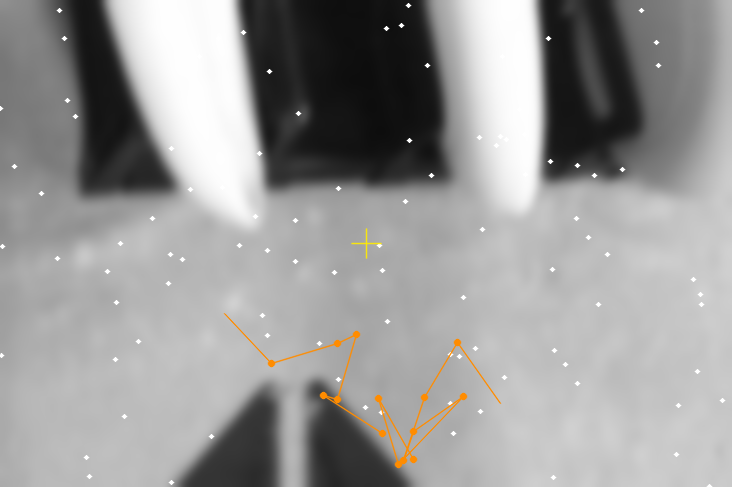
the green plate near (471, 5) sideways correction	Right: 6.5 cm
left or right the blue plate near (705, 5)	Right
